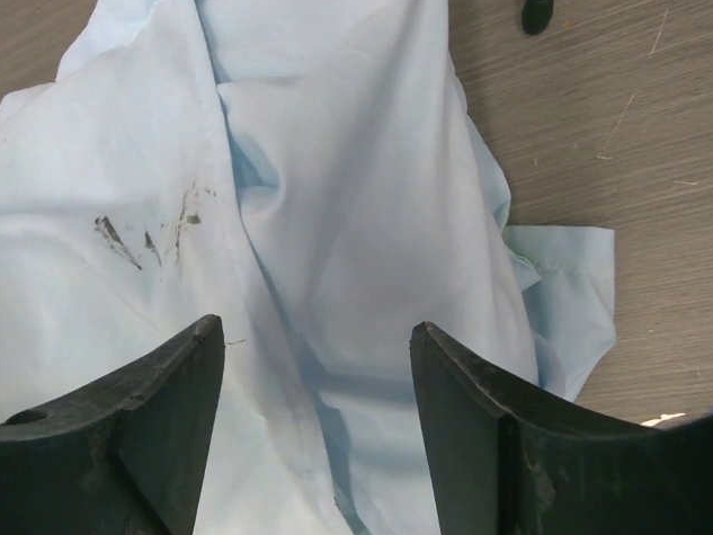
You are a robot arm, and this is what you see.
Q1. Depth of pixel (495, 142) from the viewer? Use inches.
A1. Approximately 13.5 inches.

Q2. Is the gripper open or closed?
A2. The gripper is open.

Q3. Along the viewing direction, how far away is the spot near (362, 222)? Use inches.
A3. Approximately 7.7 inches.

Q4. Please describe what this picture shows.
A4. The picture shows a rumpled, pale blue-white cloth with several dark stains lying on a scratched, brownish wood-grain surface, with two dark gripper fingers at the bottom of the view.

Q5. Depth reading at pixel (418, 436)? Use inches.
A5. Approximately 7.5 inches.

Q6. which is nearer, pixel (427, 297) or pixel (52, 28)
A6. Pixel (427, 297).

